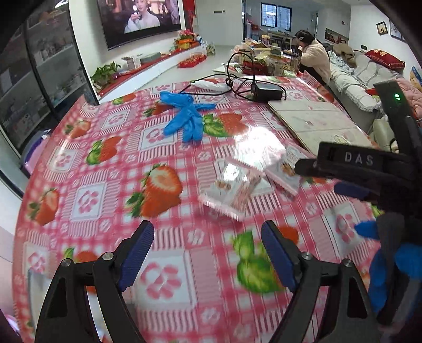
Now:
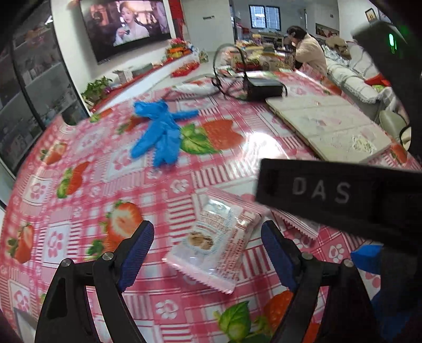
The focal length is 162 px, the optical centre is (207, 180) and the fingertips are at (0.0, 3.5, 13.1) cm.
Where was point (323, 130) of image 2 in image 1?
[309, 129]
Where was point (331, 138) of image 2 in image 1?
[315, 135]
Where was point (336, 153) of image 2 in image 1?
[316, 146]
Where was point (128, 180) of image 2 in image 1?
[161, 150]
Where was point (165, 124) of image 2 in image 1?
[191, 112]
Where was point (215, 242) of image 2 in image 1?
[231, 187]
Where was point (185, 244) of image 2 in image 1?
[212, 188]
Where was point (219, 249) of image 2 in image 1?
[234, 192]
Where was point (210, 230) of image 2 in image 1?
[228, 180]
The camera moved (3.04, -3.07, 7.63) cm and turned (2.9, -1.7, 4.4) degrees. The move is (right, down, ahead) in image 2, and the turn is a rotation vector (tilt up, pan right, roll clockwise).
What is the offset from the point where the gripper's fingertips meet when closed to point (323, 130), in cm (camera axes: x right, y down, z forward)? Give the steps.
Match in image 1: (309, 129)
Lens distortion: too large to triangulate
Depth by eye ≈ 18.8 cm
Right of the camera ≈ 17.3 cm
Down from the camera ≈ -7.3 cm
From the fingertips = (right, down, depth) - fingertips = (17.3, -7.3, 18.8) - (0.0, 3.5, 13.1) = (17.3, -10.8, 5.7) cm
Between the fingers? no
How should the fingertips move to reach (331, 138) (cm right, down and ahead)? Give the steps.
Match in image 1: (315, 135)
Lens distortion: too large to triangulate
Depth by eye ≈ 17.7 cm
Right of the camera ≈ 17.9 cm
Down from the camera ≈ -6.0 cm
From the fingertips = (right, down, depth) - fingertips = (17.9, -6.0, 17.7) - (0.0, 3.5, 13.1) = (17.9, -9.5, 4.6) cm
Between the fingers? no
